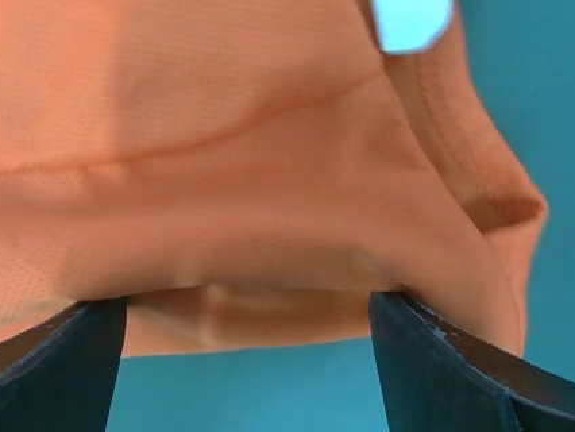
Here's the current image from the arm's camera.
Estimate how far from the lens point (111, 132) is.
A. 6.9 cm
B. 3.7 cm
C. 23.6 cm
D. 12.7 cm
D
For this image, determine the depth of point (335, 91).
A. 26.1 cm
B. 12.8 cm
B
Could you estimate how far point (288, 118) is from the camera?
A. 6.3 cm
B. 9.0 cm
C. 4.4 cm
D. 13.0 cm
D
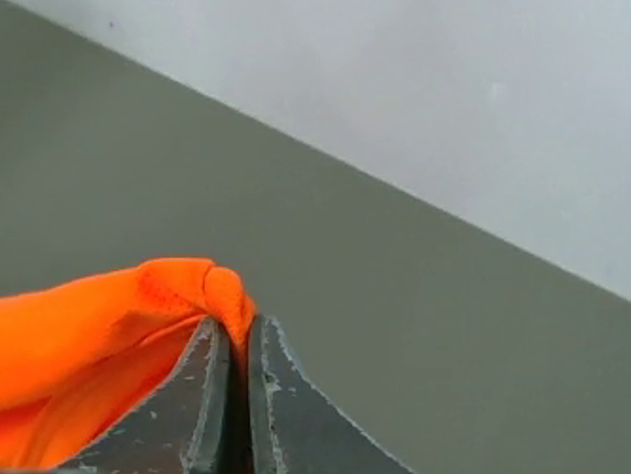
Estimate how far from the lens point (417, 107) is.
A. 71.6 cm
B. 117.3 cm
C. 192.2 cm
A
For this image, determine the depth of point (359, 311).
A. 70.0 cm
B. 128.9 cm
A
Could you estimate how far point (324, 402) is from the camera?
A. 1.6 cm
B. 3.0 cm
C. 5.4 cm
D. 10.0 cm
D
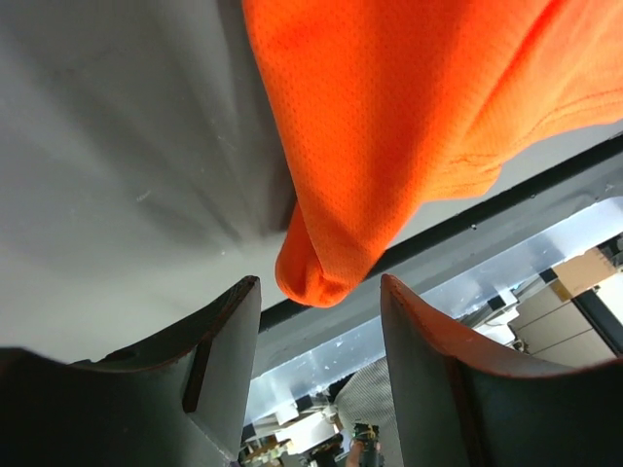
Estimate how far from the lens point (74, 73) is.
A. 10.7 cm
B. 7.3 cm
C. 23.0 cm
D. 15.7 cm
B
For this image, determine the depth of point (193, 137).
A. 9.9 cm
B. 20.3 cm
A
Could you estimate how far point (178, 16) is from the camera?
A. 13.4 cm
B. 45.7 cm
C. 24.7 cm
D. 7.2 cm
D
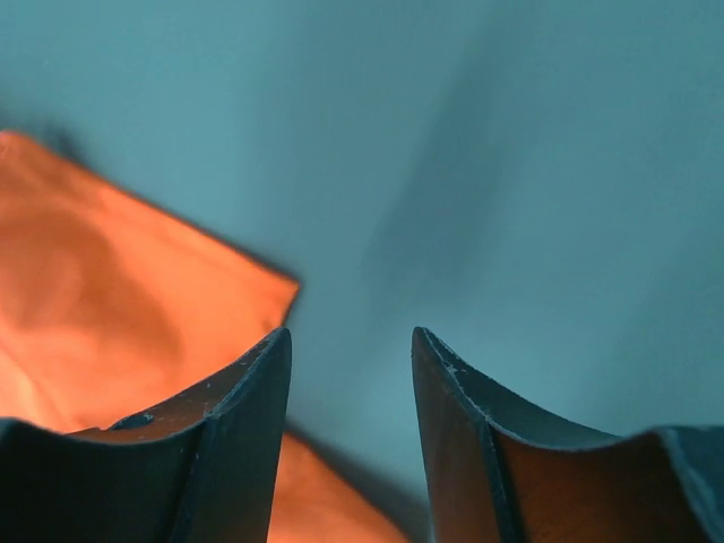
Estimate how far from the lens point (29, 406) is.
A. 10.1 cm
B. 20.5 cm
B
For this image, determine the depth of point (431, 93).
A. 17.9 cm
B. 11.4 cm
A
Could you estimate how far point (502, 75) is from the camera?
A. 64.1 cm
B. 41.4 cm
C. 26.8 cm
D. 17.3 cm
D
